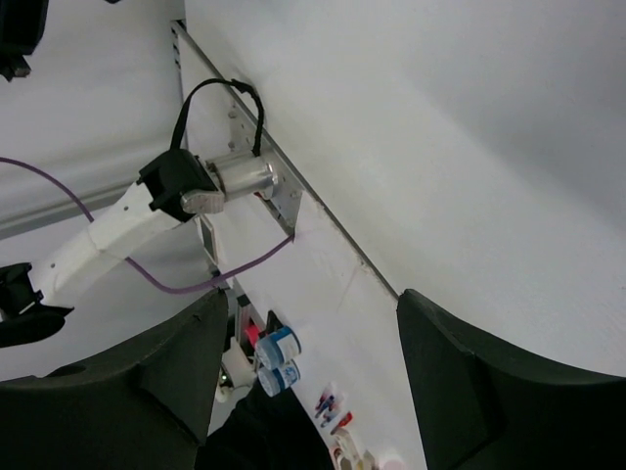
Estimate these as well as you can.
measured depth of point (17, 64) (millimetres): 273
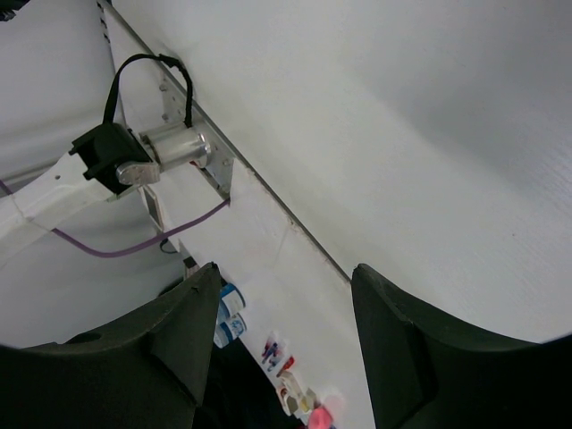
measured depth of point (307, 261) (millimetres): 470
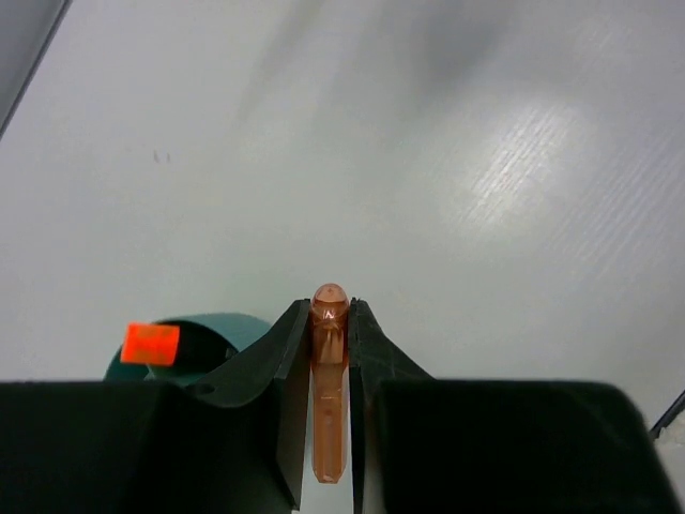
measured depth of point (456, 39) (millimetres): 328
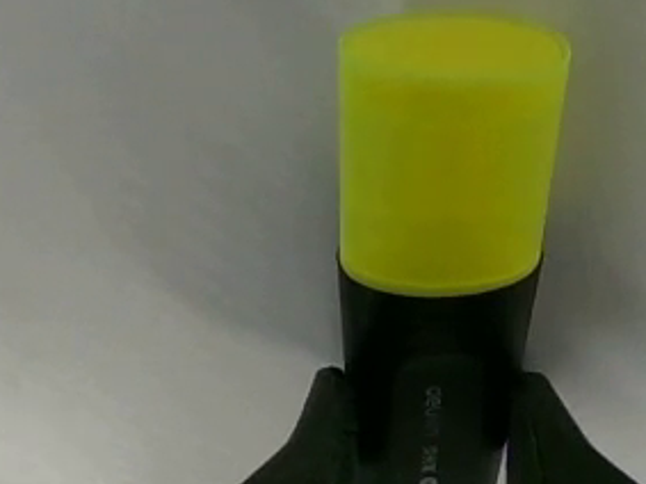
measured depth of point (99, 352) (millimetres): 172
